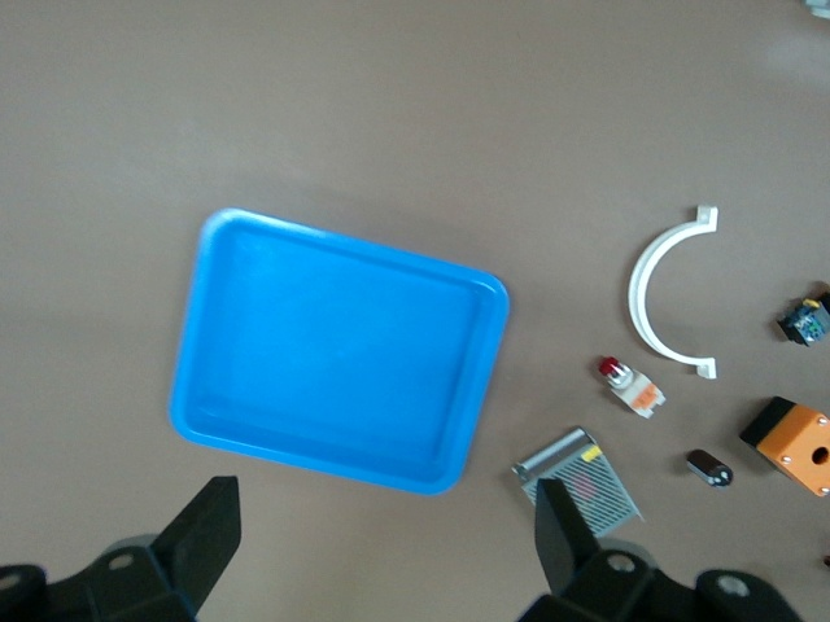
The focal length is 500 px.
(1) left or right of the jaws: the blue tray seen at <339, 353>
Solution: Left.
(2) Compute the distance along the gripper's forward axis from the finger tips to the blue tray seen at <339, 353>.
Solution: 16.3 inches.
